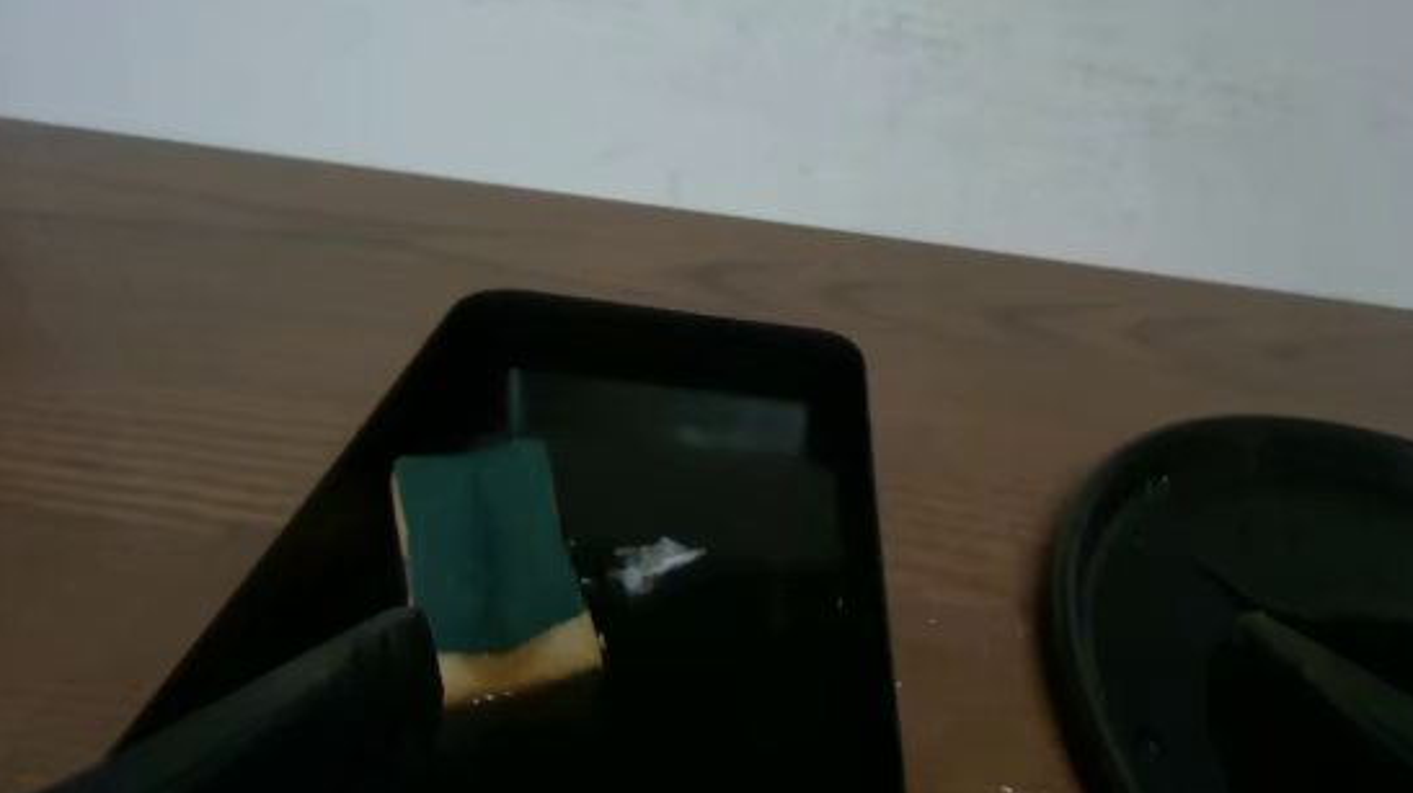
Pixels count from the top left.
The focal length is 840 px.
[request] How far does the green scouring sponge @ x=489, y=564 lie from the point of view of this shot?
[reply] 271 mm
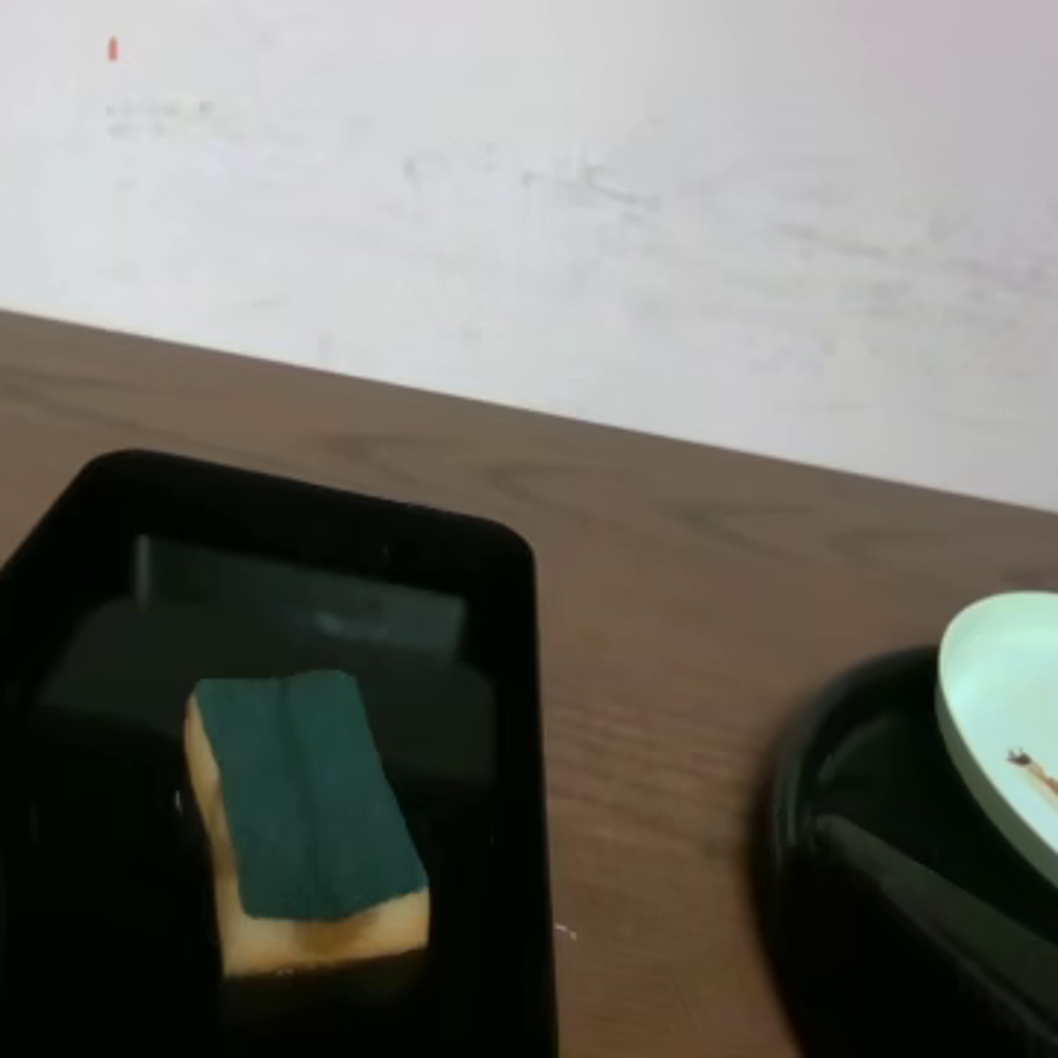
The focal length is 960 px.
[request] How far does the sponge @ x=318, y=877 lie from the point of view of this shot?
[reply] 257 mm
